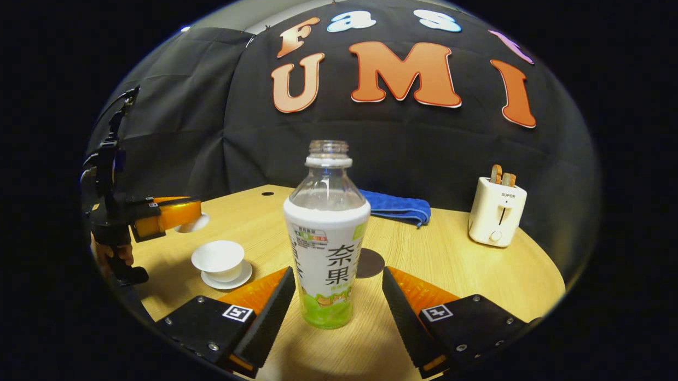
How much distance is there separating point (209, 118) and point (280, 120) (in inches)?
20.80

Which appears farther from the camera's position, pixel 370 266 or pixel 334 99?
pixel 334 99

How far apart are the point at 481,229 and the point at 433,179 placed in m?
0.26

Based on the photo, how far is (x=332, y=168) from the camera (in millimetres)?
108

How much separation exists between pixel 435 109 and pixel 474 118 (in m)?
0.13

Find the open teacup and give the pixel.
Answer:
(218,259)

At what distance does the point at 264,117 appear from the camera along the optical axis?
2.425ft

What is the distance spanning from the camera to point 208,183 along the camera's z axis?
802 mm

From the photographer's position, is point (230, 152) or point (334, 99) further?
point (230, 152)

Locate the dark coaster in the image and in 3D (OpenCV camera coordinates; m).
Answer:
[370,263], at (0.058, 0.149, 0.291)

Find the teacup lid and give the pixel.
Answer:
(193,223)

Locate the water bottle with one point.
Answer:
[328, 240]

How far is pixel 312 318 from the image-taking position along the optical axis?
0.14 m

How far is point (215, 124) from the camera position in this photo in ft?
2.65

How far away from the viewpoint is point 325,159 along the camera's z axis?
10.7cm

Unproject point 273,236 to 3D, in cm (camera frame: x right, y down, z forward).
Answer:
(-15.3, 12.1, 37.8)

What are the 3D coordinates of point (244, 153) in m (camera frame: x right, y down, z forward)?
(-0.524, -0.238, 0.861)

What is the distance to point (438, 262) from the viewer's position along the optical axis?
27.5 centimetres

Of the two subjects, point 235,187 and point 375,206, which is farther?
point 235,187

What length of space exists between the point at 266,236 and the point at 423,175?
1.639ft

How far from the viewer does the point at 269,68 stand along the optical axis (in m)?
0.65
